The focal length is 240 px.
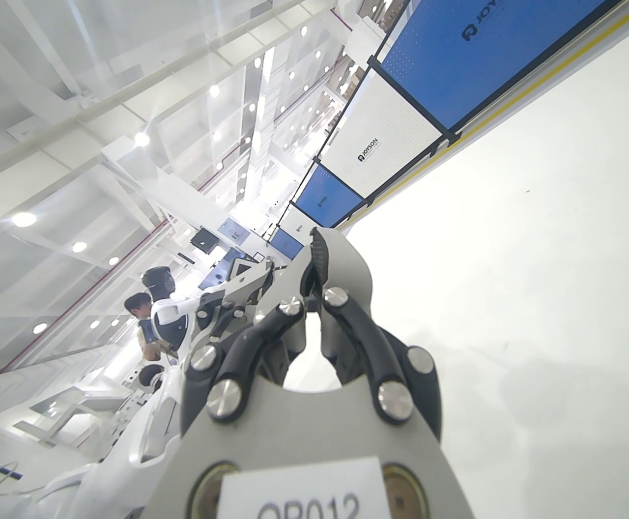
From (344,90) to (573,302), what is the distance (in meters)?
9.602

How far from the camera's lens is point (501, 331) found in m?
0.178

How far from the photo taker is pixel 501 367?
16.2 centimetres

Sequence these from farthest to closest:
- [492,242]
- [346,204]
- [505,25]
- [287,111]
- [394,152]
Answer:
[287,111] > [346,204] > [394,152] > [505,25] > [492,242]

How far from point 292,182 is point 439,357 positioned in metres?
8.284

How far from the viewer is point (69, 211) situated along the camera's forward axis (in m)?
4.995

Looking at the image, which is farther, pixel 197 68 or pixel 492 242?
pixel 197 68

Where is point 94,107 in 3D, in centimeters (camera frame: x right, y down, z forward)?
(-450.5, -279.1, 436.5)

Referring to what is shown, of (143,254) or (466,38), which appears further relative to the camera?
(143,254)

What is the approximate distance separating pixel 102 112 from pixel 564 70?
6.958 m

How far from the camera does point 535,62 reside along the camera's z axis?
157.9cm

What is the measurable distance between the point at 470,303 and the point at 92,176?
725.6 cm

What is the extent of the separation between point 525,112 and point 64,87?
691.0 cm

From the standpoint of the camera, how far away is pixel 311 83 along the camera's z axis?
7827mm

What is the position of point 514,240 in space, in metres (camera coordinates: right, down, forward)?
(0.194, -0.006, 0.220)

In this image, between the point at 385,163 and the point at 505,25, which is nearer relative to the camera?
the point at 505,25

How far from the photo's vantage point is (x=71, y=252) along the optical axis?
553.5 centimetres

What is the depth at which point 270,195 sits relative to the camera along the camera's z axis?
7897mm

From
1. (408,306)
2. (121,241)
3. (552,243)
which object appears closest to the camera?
(552,243)

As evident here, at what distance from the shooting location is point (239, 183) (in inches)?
312.25

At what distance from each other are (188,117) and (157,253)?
184.26 inches

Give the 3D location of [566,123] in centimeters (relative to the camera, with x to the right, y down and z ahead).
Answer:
(28.5, -14.1, 25.5)

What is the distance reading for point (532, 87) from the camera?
153.5 cm
